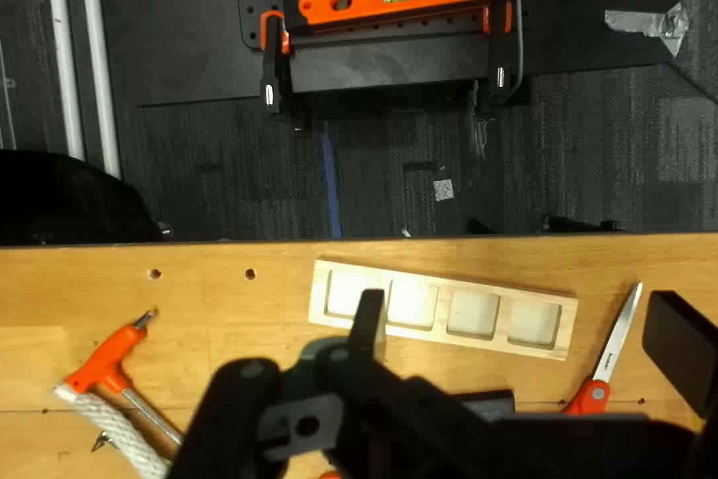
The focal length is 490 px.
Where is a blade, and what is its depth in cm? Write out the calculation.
Position in the image: (611, 351)
Edge pixels: (600, 380), (638, 283)
Size in pixels = √((638 - 600)² + (380 - 283)²) = 104 px
Physical size ≈ 8.7 cm
Distance = focal length × physical size / size in pixels = 490 × 8.7 / 104 = 41.0 cm
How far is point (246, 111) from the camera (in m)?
1.295
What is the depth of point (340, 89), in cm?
52.8
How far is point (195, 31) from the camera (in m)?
0.521
